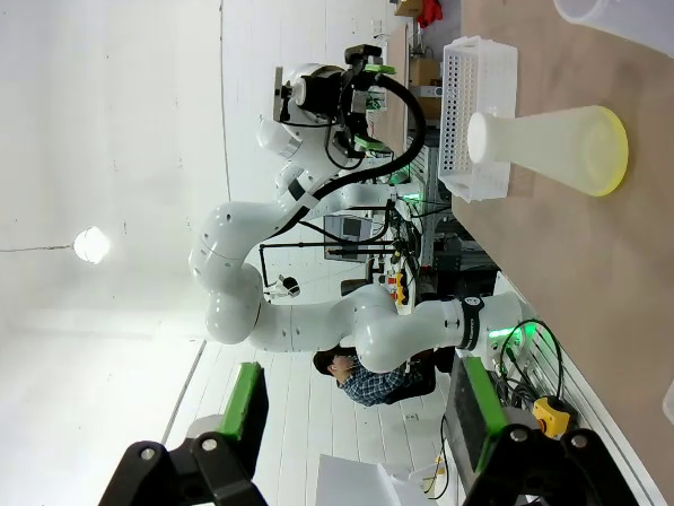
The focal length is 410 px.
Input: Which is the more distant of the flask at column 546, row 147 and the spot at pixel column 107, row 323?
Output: the spot at pixel column 107, row 323
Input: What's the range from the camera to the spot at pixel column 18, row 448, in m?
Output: 2.264 m
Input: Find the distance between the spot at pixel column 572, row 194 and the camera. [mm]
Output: 469 mm
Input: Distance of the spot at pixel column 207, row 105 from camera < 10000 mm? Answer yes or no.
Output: yes
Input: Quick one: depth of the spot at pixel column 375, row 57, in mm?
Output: 461 mm
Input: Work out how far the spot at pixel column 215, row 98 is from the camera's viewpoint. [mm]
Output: 4245 mm
